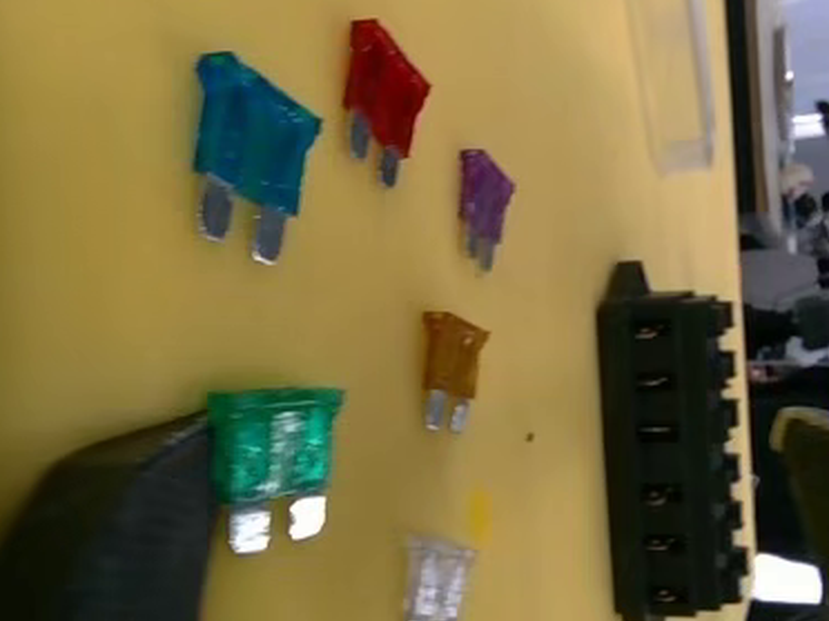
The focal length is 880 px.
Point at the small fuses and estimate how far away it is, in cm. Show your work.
Pixel: (451, 366)
Edge pixels: (455, 314), (455, 432)
Size in the image = 432 - 314 = 118 px
Real size ~ 2.1 cm
Depth = focal length * real size / size in the image = 880 * 2.1 / 118 = 15.7 cm
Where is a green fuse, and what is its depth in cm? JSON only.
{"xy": [270, 446], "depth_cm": 10.3}
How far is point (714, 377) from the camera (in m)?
0.243
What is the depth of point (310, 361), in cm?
11.8
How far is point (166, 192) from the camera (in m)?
0.096
